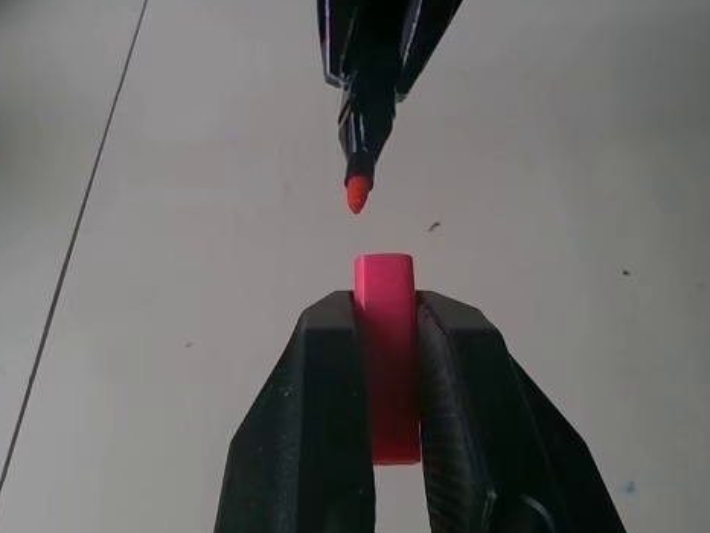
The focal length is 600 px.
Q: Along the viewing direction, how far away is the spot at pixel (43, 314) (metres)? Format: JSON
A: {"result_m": 0.226}
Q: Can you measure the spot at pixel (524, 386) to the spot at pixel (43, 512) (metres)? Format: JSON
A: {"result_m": 0.173}
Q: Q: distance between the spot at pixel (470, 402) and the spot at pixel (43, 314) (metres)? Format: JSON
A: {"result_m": 0.207}
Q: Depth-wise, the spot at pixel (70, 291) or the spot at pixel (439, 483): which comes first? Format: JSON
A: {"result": "spot at pixel (439, 483)"}
